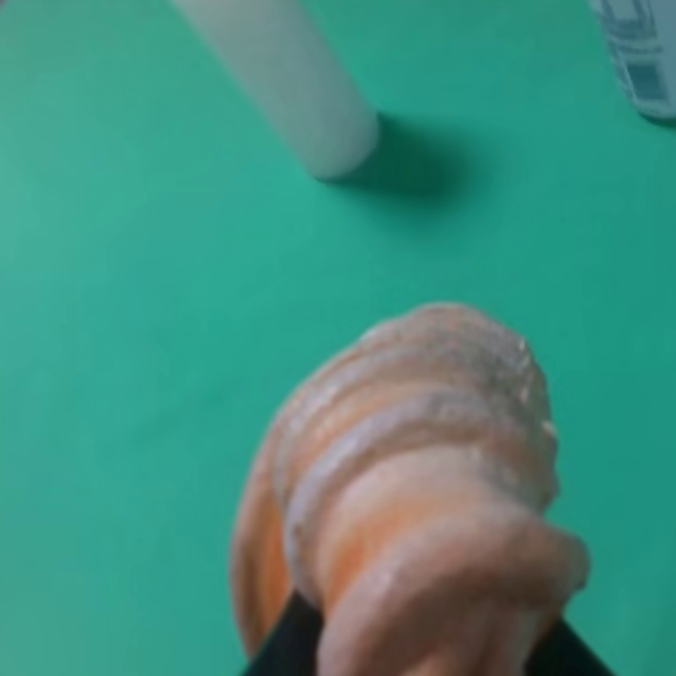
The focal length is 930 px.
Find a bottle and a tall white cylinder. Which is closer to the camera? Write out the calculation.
Bottle: at (664, 21), depth ≈ 39.9 cm
Tall white cylinder: at (248, 16), depth ≈ 44.3 cm
Comparison: 39.9 < 44.3
Closer: bottle
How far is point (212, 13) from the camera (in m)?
0.440
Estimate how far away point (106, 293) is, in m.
0.569
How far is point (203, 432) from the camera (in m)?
0.471
